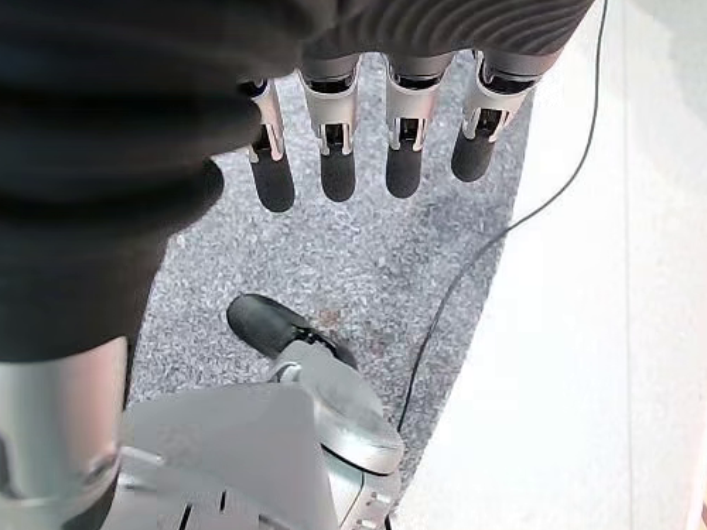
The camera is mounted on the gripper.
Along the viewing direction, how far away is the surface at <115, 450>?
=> 6.9 centimeters
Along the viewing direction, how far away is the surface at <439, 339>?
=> 66.6 centimeters
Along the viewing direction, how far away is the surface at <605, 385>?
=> 69.9 centimeters
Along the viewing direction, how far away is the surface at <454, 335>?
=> 67.2 centimeters
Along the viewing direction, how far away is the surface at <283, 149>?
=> 16.3 centimeters
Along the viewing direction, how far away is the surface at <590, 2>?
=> 9.8 centimeters
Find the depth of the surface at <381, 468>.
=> 29.2 centimeters
